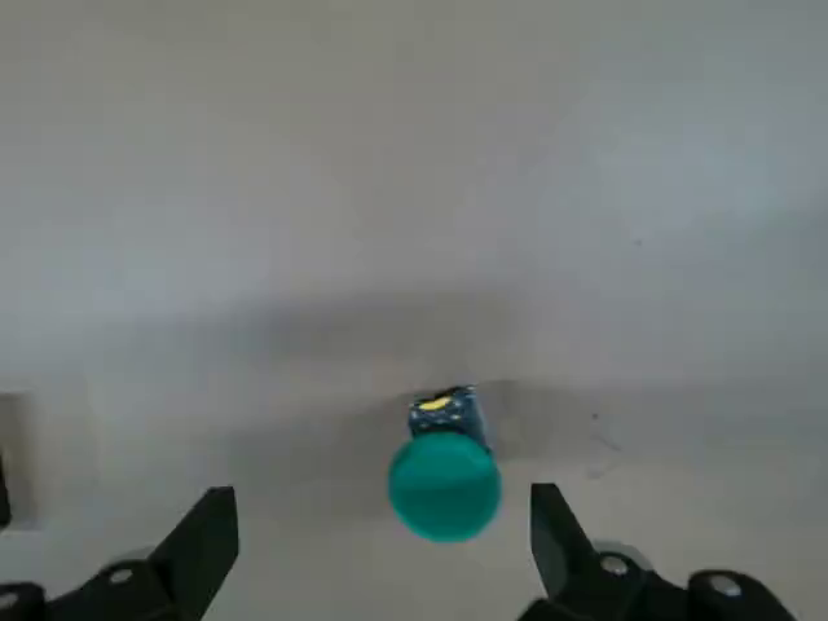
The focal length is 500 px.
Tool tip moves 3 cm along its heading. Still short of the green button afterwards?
No
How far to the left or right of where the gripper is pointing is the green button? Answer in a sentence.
My estimate is 1.8 cm right.
